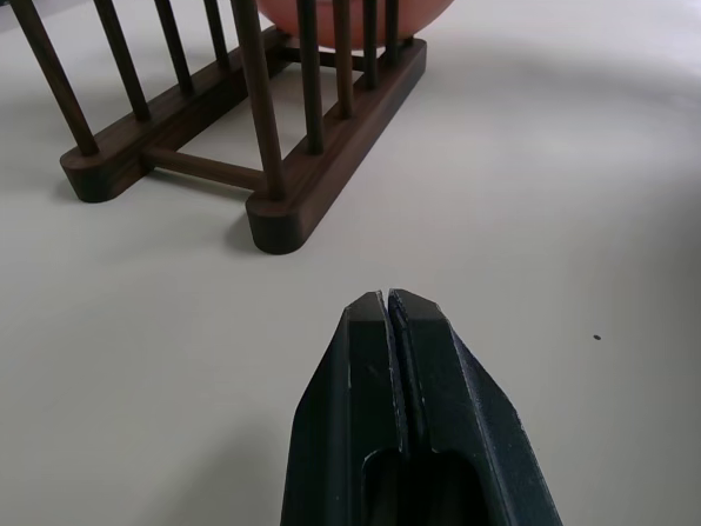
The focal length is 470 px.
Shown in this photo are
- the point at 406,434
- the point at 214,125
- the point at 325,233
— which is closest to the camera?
the point at 406,434

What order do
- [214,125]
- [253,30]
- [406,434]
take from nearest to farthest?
[406,434], [253,30], [214,125]

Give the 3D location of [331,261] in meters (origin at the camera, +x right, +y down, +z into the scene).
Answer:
(-0.008, -0.001, 0.195)

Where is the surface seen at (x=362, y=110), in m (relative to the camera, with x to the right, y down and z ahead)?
(0.006, -0.082, 0.250)

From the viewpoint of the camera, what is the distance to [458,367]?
2.72 inches

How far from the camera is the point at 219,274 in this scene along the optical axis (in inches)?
7.50

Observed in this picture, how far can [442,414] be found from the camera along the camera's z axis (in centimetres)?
6.2

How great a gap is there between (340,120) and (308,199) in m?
0.066

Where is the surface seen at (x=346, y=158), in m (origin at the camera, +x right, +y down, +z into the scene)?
(-0.002, -0.051, 0.228)

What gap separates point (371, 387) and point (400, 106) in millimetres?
260

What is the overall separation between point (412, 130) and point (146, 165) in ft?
0.493

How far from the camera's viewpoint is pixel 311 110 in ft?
0.679

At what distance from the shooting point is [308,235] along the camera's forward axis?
20.6 cm

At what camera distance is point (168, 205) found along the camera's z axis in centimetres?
22.6

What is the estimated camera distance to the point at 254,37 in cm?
15.6

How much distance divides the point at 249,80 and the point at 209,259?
0.075 m

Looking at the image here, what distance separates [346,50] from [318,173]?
66mm

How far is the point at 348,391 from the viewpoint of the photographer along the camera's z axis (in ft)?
0.212

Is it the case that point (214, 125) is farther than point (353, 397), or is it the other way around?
point (214, 125)

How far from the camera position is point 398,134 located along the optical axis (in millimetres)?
271

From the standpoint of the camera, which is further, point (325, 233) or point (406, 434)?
point (325, 233)

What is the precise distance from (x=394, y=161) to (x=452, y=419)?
0.670 ft
